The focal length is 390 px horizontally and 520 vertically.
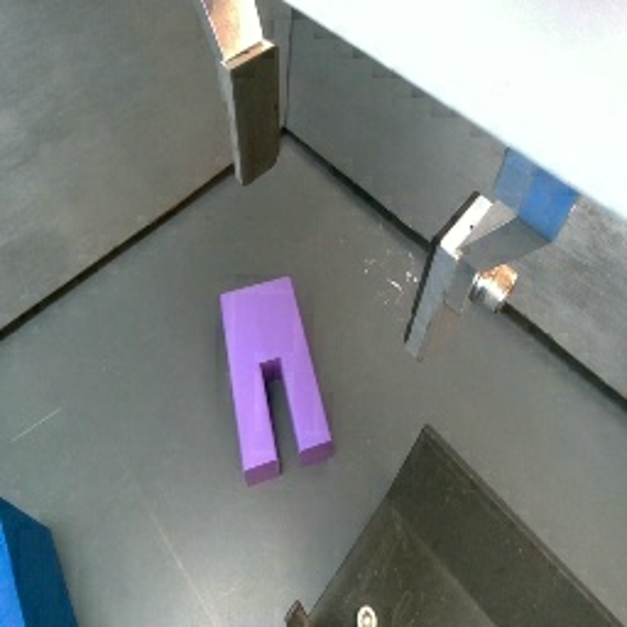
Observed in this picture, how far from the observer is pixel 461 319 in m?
0.289

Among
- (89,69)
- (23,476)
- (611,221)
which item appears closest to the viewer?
(23,476)

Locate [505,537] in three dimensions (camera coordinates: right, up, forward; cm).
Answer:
(9.8, -8.2, 18.7)

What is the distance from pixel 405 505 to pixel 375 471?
25 mm

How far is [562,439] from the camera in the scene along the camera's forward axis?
0.245m

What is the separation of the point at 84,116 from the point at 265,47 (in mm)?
224

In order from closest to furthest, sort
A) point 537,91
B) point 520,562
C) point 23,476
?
point 537,91
point 520,562
point 23,476

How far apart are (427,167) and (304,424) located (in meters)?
0.193

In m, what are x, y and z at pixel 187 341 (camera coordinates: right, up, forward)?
(-0.086, -0.014, 0.279)

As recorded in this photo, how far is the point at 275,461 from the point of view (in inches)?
8.60

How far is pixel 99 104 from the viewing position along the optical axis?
0.981 ft

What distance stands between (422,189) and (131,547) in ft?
0.925

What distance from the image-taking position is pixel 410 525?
0.214 metres

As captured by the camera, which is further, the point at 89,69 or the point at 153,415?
the point at 89,69

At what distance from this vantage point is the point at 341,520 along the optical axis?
221mm

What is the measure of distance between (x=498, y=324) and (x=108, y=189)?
31.4 cm

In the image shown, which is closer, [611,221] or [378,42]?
[378,42]

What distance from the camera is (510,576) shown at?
0.611 feet

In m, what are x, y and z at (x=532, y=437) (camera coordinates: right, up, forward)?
(0.146, -0.059, 0.246)

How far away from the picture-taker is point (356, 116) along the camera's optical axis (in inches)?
13.76

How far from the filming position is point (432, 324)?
0.422ft

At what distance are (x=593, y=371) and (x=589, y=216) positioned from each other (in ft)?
0.259

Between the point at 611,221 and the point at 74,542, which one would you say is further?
the point at 611,221
